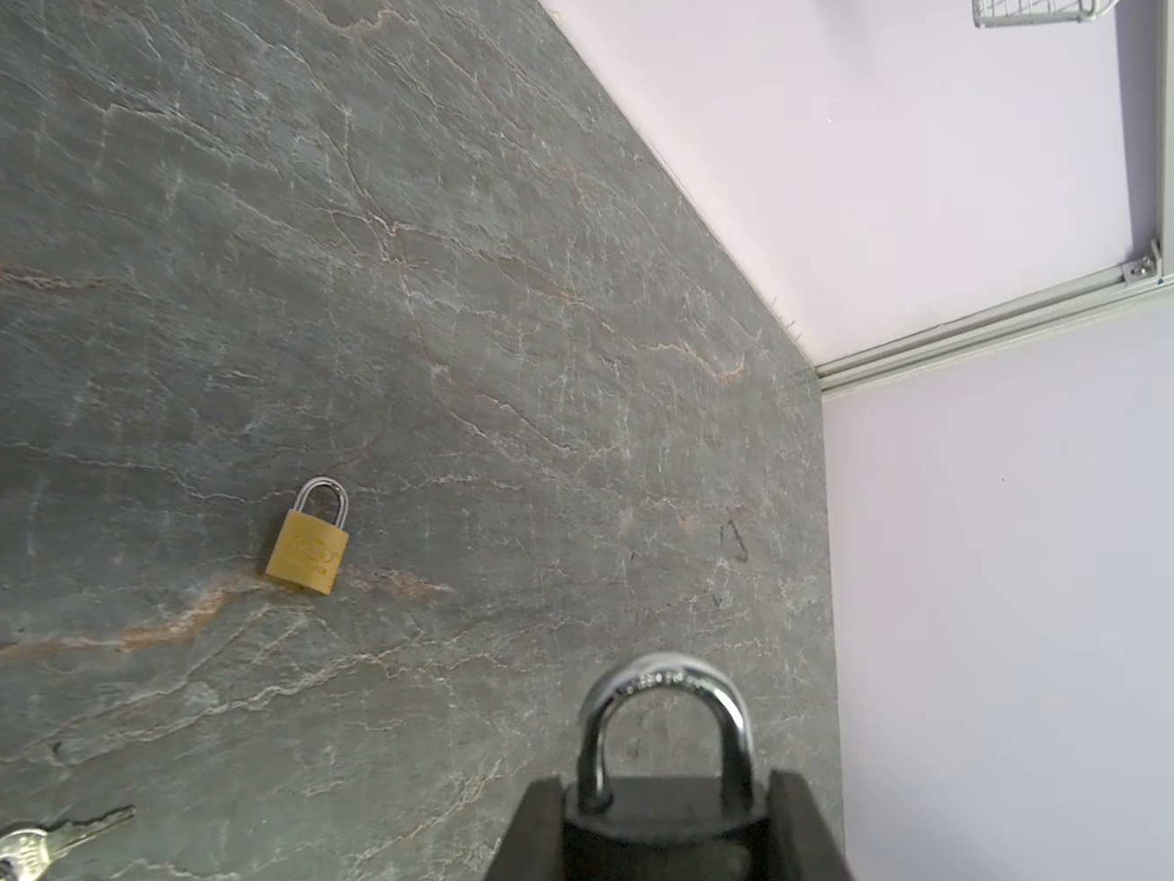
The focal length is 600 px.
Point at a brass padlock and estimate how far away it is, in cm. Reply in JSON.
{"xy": [308, 541], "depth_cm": 22.6}
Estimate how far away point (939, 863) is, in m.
0.581
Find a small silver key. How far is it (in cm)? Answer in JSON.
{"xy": [19, 855], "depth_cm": 16.0}
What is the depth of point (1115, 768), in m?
0.544
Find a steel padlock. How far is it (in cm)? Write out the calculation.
Location: (663, 837)
Edges: (565, 825), (764, 822)
Size in the image = √((764 - 565)² + (825 - 822)²) = 199 px
True size ≈ 2.7 cm
Distance from the camera = focal length × true size / size in the image = 600 × 2.7 / 199 = 8.1 cm
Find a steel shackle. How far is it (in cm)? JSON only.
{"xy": [674, 671], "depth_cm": 8.8}
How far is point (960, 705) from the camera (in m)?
0.622
